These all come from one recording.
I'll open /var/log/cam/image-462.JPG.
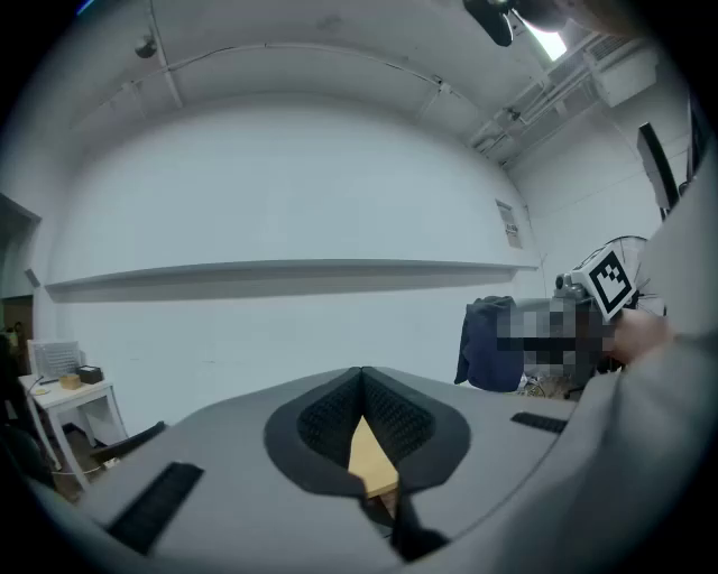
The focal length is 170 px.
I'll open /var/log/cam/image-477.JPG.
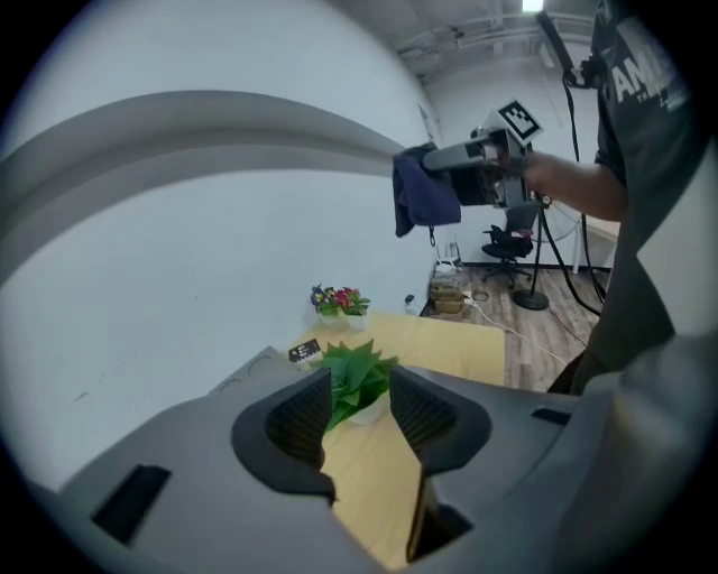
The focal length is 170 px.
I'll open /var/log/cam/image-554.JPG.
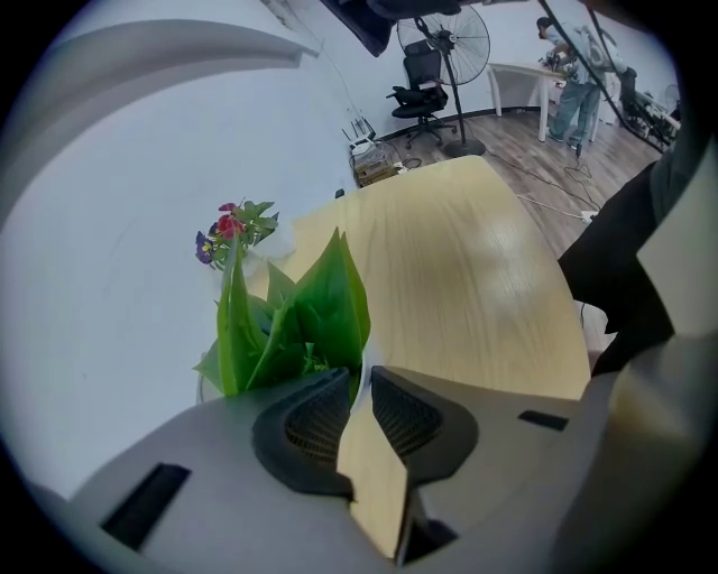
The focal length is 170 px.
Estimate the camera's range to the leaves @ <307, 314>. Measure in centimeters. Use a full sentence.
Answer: The distance between the lens and the leaves @ <307, 314> is 10.7 cm.
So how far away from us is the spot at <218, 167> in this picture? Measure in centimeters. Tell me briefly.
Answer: The camera depth at the spot at <218, 167> is 34.9 cm.
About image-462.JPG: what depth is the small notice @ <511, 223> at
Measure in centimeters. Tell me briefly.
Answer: The small notice @ <511, 223> is at a depth of 154.4 cm.
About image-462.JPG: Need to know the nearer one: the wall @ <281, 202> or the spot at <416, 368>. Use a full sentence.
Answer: Of the wall @ <281, 202> and the spot at <416, 368>, the camera is closer to the wall @ <281, 202>.
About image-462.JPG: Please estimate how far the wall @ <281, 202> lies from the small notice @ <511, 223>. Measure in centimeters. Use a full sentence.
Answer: Taking depth into account, the wall @ <281, 202> and the small notice @ <511, 223> are 237.3 cm apart.
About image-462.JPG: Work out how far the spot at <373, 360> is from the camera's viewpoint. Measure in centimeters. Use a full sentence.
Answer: The spot at <373, 360> lies at roughly 96.8 cm from the camera.
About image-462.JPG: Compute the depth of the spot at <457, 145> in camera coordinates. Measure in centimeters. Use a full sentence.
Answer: The estimated depth of the spot at <457, 145> from the camera is 149.5 cm.
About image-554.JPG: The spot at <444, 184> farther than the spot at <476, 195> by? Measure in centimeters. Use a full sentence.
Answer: With the spot at <476, 195> set to zero depth, the spot at <444, 184> sits at 3.3 cm.
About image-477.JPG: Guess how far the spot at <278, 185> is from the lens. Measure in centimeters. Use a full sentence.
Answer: The estimated depth of the spot at <278, 185> from the camera is 48.0 cm.
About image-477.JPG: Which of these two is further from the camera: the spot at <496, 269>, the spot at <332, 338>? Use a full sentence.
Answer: Out of the spot at <496, 269> and the spot at <332, 338>, the one further from the camera is the spot at <496, 269>.
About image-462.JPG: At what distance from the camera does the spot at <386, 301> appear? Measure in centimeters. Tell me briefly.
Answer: The camera depth at the spot at <386, 301> is 105.6 cm.
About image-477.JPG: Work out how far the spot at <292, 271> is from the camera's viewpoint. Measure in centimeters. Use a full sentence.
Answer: The range from the camera to the spot at <292, 271> is 55.5 cm.
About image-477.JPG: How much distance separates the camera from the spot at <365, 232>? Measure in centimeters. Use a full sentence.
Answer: Measured from the camera, the spot at <365, 232> is 86.6 cm away.
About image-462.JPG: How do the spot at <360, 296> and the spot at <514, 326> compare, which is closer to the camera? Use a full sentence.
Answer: Checking the spot at <360, 296> against the spot at <514, 326>, the one with less depth is the spot at <514, 326>.
